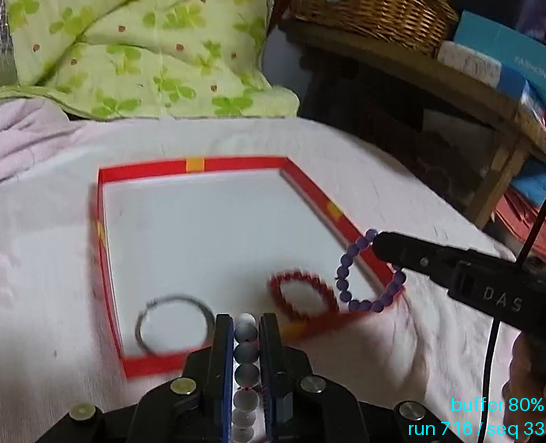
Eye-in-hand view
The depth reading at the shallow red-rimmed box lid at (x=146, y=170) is thirty-nine centimetres.
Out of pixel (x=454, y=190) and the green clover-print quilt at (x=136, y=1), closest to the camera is the green clover-print quilt at (x=136, y=1).
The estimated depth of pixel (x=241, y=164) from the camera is forty-five centimetres.
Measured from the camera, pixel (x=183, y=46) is seventy-two centimetres away.
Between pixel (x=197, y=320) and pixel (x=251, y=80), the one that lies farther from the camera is pixel (x=251, y=80).
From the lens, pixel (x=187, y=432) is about six centimetres away.
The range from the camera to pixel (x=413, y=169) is ninety-six centimetres.
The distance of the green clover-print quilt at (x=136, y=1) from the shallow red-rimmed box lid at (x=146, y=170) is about sixty-four centimetres.
